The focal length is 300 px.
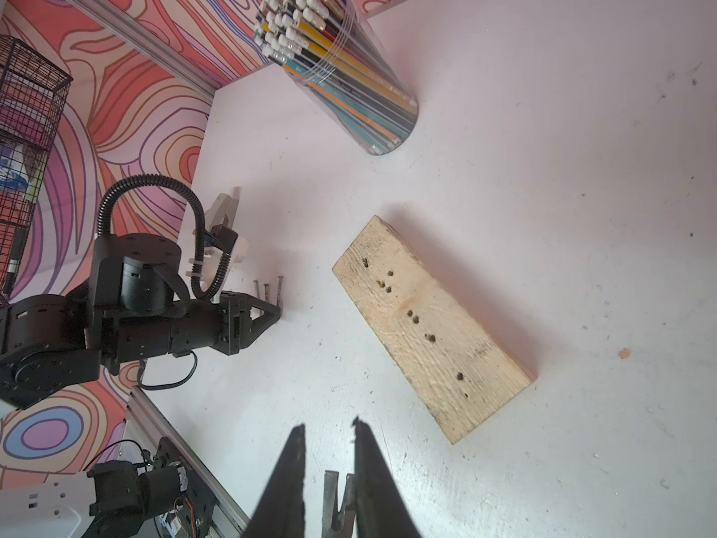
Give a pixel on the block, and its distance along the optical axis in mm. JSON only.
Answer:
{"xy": [429, 325], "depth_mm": 280}

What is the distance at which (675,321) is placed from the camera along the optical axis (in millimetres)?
228

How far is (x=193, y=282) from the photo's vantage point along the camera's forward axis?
14.05 inches

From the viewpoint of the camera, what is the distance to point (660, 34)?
0.264 metres

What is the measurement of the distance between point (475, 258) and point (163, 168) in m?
0.724

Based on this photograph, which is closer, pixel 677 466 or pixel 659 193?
pixel 677 466

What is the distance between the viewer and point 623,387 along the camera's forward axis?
0.235m

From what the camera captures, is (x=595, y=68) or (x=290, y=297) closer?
(x=595, y=68)

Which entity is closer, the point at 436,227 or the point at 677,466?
the point at 677,466

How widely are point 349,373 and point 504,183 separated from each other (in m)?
0.254

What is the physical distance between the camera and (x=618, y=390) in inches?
9.27

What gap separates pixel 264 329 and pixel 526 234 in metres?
0.331

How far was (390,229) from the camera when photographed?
1.088ft

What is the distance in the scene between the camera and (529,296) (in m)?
0.277

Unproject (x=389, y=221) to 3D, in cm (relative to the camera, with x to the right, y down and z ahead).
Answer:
(3.6, -5.5, 37.3)

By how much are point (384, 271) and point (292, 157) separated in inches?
11.66

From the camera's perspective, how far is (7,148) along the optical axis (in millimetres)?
393

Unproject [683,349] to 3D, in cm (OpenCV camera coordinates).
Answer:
(21.7, 5.1, 22.3)
